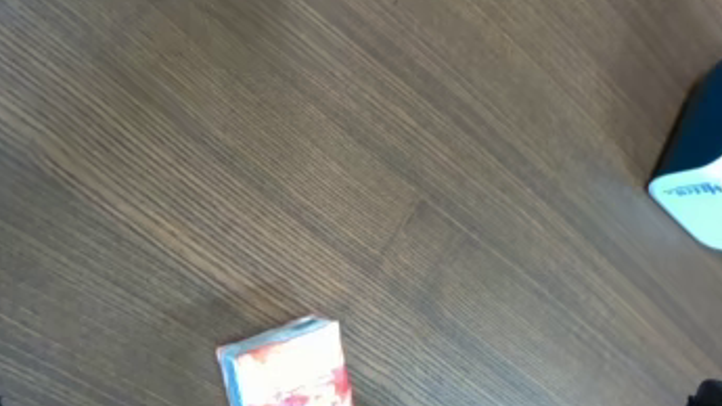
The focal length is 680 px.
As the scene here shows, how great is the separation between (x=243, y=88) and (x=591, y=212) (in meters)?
0.230

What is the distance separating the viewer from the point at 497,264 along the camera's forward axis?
386mm

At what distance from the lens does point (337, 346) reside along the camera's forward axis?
30.9 cm

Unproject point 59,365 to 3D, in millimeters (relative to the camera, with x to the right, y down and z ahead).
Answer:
(-125, 67, 280)

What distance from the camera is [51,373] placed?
279 millimetres

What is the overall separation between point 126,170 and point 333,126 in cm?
10.3

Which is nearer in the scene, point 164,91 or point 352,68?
point 164,91

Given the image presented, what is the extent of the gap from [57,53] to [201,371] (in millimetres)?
152

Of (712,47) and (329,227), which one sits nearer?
(329,227)

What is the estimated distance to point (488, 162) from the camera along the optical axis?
385 millimetres

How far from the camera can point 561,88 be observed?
0.411 metres

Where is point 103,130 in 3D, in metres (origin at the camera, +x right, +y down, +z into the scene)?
(-0.110, -0.031, 0.288)

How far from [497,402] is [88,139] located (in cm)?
25.7

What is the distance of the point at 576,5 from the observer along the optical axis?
16.42 inches

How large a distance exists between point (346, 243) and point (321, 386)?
73mm

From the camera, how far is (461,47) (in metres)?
0.376

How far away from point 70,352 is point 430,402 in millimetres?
183

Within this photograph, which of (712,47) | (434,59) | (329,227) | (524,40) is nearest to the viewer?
(329,227)

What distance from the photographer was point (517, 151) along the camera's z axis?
0.394 meters

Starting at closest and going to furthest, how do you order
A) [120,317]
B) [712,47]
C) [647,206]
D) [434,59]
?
1. [120,317]
2. [434,59]
3. [647,206]
4. [712,47]

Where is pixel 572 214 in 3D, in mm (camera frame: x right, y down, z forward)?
(128, 7, 413)

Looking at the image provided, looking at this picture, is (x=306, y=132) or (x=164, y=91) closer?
(x=164, y=91)

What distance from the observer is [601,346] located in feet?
1.391
